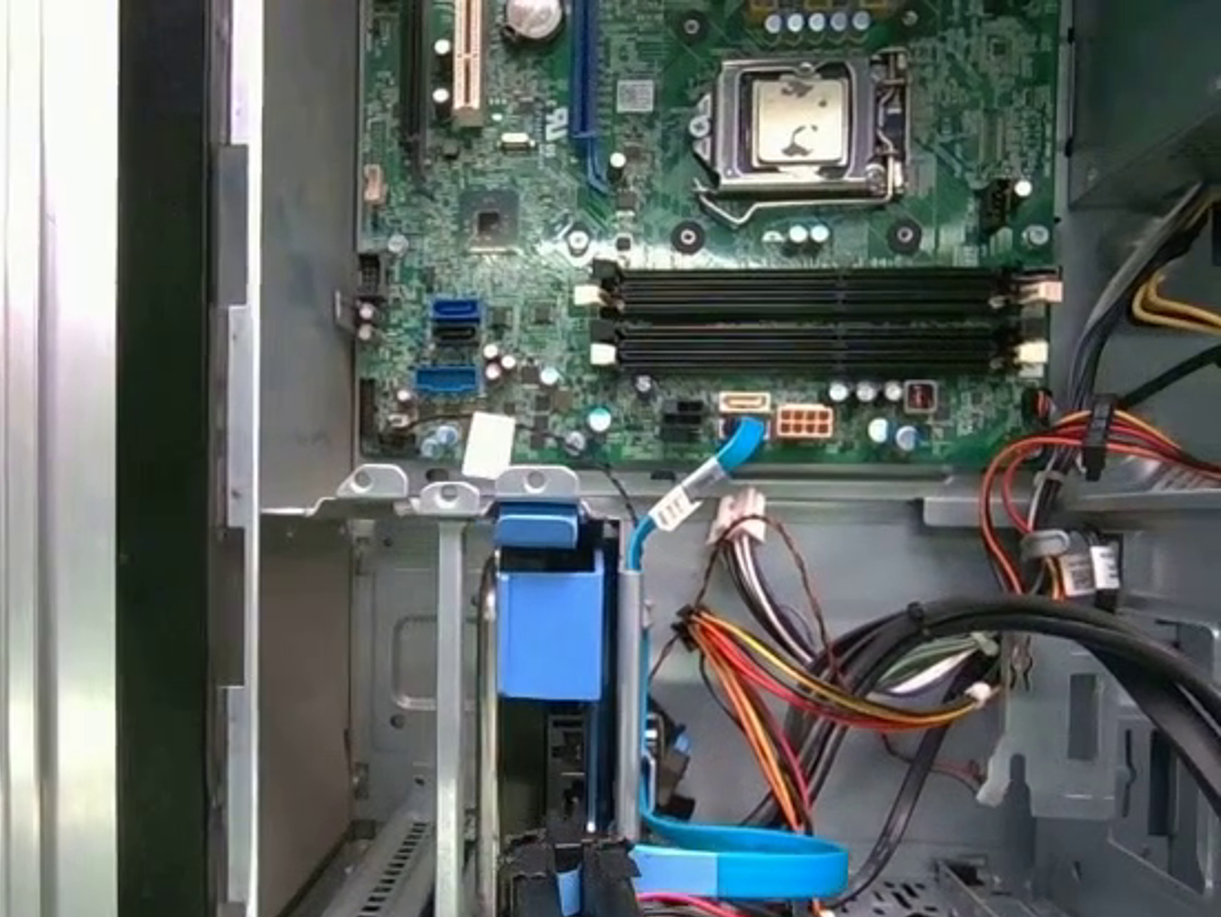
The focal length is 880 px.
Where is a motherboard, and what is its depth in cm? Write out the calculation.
Position in the image: (656, 223)
Edge pixels: (360, 235), (1053, 235)
Span in pixels = 1053 - 360 = 693 px
Real span ≈ 24.6 cm
Depth = focal length * real span / span in pixels = 880 * 24.6 / 693 = 31.2 cm
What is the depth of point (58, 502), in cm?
35.9
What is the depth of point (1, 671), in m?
0.36
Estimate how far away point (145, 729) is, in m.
0.17
